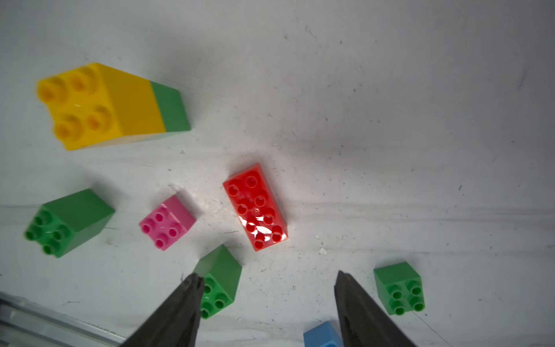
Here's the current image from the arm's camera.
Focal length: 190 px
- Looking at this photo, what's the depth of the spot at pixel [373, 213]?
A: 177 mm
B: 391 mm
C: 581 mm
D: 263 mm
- A
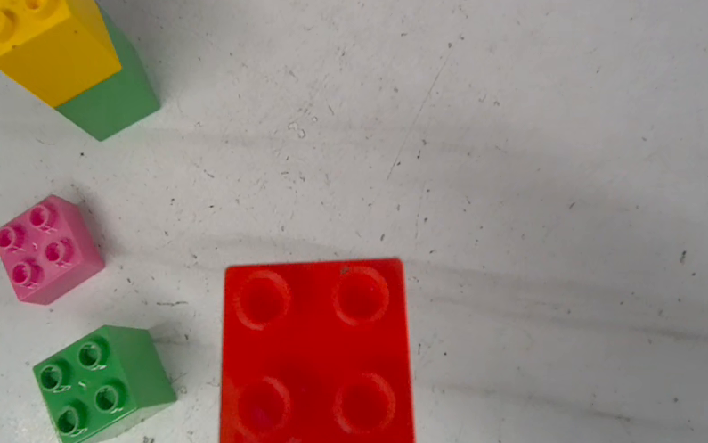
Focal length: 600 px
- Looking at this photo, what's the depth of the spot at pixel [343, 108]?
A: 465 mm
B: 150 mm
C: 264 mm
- C
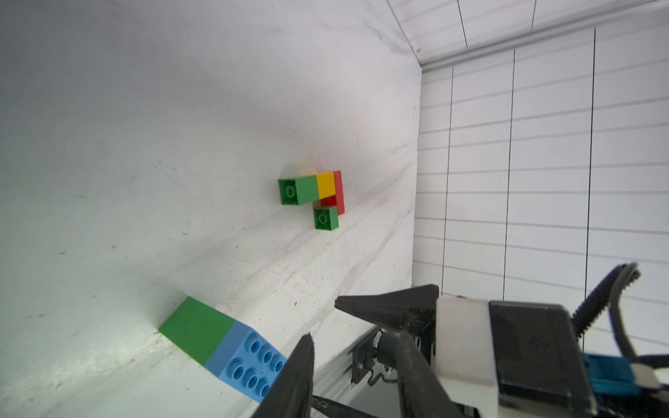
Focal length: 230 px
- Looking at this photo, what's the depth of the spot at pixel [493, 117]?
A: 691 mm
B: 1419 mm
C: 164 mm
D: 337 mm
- A
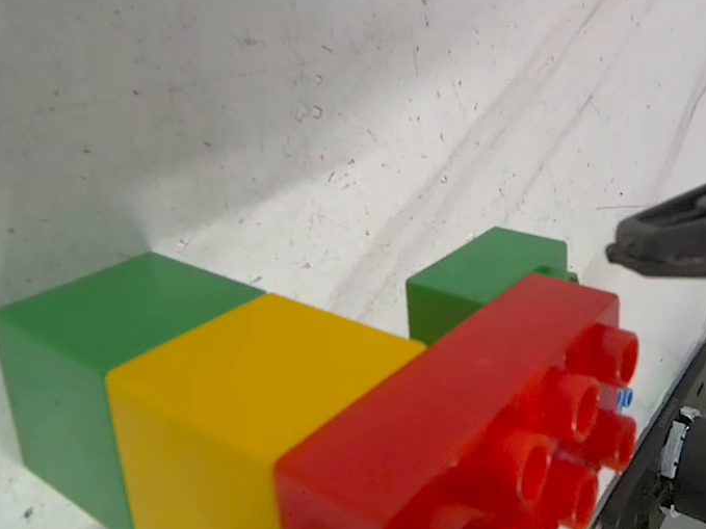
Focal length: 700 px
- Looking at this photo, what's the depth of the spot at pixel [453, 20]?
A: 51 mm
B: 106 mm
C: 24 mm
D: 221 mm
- D
